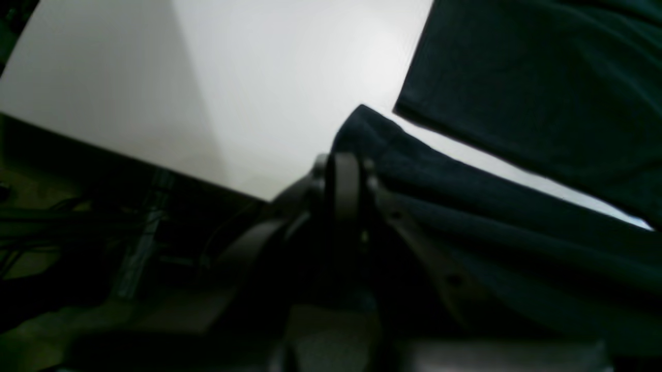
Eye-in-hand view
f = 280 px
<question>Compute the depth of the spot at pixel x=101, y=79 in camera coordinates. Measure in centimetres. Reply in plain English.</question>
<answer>Seen from the camera, the spot at pixel x=101, y=79 lies at a depth of 18.3 centimetres.</answer>
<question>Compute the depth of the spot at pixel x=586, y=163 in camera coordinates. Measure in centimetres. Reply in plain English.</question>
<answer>Seen from the camera, the spot at pixel x=586, y=163 lies at a depth of 19.3 centimetres.</answer>
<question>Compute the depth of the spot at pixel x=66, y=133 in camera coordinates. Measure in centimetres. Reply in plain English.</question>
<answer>Seen from the camera, the spot at pixel x=66, y=133 lies at a depth of 17.7 centimetres.</answer>
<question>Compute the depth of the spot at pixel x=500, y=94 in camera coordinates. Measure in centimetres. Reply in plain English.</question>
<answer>Seen from the camera, the spot at pixel x=500, y=94 lies at a depth of 19.8 centimetres.</answer>
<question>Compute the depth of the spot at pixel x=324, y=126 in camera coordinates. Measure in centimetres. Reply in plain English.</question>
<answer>Seen from the camera, the spot at pixel x=324, y=126 lies at a depth of 18.7 centimetres.</answer>
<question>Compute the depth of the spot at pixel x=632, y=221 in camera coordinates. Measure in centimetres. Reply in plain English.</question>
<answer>Seen from the camera, the spot at pixel x=632, y=221 lies at a depth of 18.9 centimetres.</answer>
